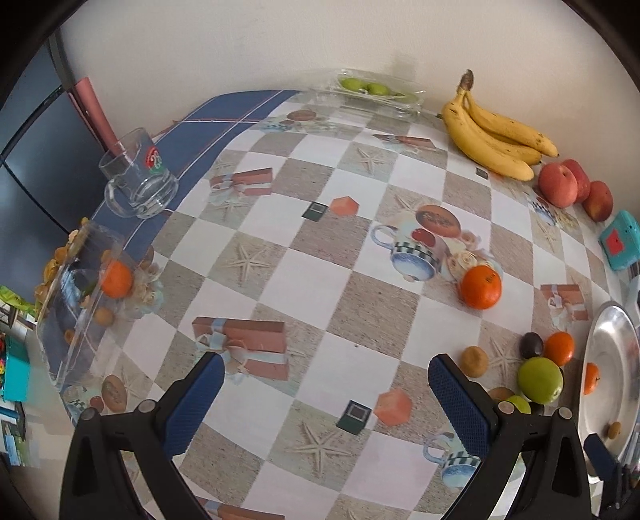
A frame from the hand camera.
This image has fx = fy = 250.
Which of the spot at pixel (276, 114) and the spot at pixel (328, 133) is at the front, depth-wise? the spot at pixel (328, 133)
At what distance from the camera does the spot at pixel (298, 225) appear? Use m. 0.249m
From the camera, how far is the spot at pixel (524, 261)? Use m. 0.212m
